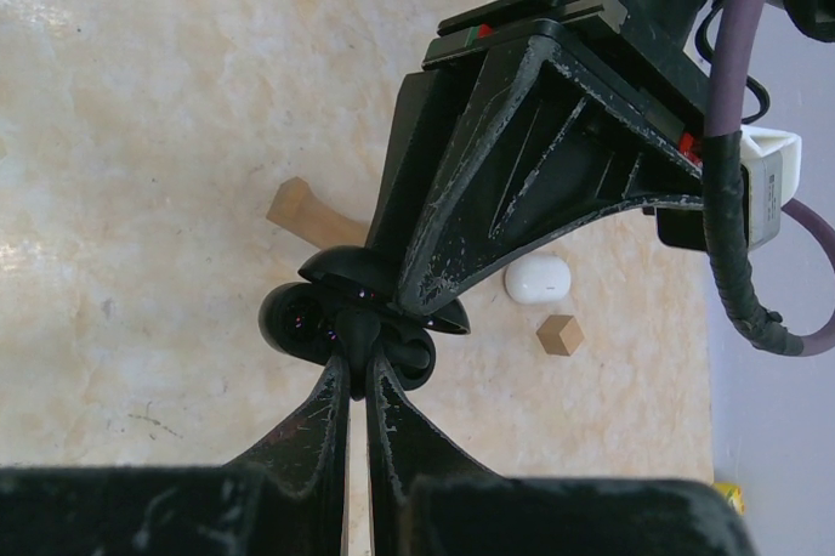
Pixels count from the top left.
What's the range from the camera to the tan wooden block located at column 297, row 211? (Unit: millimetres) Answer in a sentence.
From the lens, the tan wooden block located at column 297, row 211 is about 315 millimetres away.
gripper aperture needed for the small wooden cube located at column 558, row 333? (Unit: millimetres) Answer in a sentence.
The real-world width of the small wooden cube located at column 558, row 333 is close to 33 millimetres.
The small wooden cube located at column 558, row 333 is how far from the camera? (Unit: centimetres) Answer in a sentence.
In this image, the depth of the small wooden cube located at column 558, row 333 is roughly 43.8 centimetres.
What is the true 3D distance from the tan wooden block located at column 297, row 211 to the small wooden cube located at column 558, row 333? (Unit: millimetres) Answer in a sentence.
A straight line from the tan wooden block located at column 297, row 211 to the small wooden cube located at column 558, row 333 would be 248 millimetres long.
